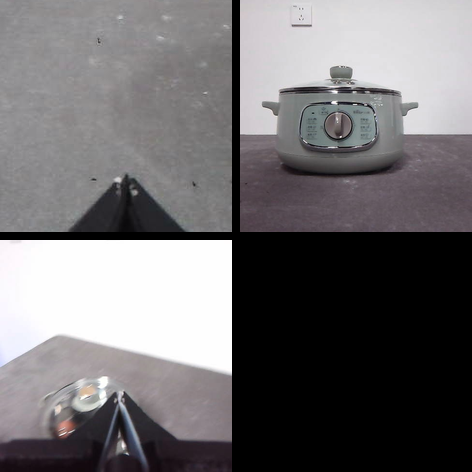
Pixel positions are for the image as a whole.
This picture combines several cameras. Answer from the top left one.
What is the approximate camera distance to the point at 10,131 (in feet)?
1.170

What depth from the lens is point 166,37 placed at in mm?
526

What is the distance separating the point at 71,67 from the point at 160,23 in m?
0.171

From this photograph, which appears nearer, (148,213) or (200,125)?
(148,213)

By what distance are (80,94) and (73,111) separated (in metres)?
0.030

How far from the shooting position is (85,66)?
0.455 metres

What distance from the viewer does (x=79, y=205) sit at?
0.952 feet

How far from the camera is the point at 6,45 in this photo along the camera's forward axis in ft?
1.613

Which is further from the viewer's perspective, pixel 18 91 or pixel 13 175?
pixel 18 91

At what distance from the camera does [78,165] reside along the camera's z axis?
12.71 inches

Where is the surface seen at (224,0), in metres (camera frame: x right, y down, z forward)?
(0.168, -0.178, 0.647)

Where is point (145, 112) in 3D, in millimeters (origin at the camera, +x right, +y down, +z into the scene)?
(27, -3, 385)

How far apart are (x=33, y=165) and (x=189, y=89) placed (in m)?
0.180

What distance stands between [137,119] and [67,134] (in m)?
0.064

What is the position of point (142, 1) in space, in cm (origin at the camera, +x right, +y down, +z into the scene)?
(4.0, -17.2, 63.3)

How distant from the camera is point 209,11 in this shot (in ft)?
1.988

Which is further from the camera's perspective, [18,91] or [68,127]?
[18,91]

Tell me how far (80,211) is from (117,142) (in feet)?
0.260

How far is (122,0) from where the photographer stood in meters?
0.634

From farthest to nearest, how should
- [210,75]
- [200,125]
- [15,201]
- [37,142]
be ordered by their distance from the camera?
1. [210,75]
2. [200,125]
3. [37,142]
4. [15,201]

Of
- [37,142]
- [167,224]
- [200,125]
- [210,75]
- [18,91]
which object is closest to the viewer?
[167,224]

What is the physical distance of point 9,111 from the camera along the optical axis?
38.0 cm
